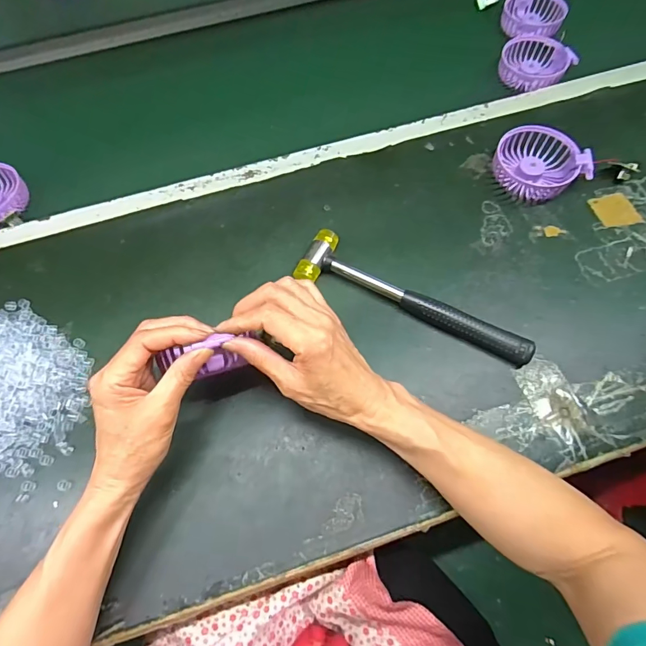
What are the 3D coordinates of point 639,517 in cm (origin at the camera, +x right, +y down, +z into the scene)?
(74.9, 45.9, 105.0)

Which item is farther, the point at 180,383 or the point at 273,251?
the point at 273,251

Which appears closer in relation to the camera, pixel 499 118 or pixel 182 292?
pixel 182 292

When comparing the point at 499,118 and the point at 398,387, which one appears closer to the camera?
the point at 398,387

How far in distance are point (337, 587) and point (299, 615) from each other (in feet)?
0.18

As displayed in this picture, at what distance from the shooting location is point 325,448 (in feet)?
1.27

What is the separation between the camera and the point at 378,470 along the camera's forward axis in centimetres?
38.0

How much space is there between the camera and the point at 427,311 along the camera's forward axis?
426 mm

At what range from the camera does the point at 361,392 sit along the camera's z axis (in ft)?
1.06

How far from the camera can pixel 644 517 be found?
40.90 inches

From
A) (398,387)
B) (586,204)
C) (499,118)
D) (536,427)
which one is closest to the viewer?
(398,387)

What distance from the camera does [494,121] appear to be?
547 millimetres

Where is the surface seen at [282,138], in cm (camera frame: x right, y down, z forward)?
(-5.4, -24.6, 56.1)

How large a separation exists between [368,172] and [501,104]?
8.68 inches

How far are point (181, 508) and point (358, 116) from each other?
1.653 ft

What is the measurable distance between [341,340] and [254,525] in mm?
176

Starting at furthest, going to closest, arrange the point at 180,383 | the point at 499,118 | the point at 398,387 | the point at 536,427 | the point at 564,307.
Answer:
the point at 499,118
the point at 564,307
the point at 536,427
the point at 398,387
the point at 180,383

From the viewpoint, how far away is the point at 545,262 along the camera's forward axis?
460 mm

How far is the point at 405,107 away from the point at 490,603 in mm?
968

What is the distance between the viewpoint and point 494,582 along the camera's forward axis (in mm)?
917

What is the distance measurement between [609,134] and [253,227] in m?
0.46

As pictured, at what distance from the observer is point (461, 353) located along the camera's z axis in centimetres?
42.2

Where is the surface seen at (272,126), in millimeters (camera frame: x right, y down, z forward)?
(-69, -267, 569)
